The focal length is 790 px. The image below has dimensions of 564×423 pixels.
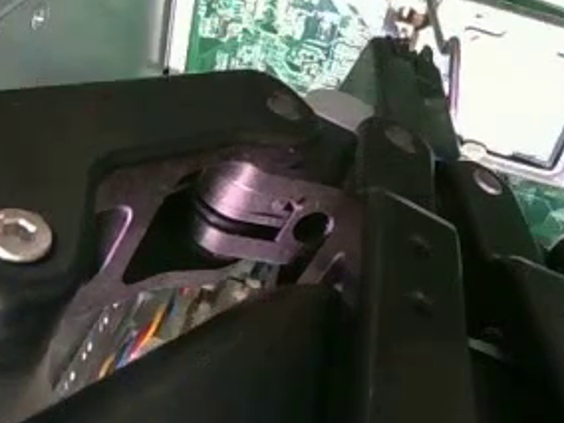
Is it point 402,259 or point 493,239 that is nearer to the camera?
point 402,259

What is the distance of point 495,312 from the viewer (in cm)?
10.1

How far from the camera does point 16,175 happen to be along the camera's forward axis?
0.263 feet

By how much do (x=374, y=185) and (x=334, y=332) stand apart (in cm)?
2.8

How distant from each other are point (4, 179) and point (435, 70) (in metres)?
0.10

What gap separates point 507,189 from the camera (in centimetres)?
12.8

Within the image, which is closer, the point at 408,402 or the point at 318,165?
the point at 408,402

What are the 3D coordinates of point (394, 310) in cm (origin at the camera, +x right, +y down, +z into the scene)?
(1.2, 1.0, 8.1)

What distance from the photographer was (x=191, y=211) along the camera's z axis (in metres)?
0.11

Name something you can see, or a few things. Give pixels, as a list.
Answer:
- cpu (521,94)
- thin wire lever (431,12)

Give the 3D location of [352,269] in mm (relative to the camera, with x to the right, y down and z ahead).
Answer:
(8, 6, 90)

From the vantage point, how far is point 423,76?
0.504 ft

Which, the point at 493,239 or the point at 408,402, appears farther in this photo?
the point at 493,239

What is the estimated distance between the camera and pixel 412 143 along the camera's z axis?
12.6cm

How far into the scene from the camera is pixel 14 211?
0.250 ft

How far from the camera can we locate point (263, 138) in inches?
4.17

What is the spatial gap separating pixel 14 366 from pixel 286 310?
28 millimetres
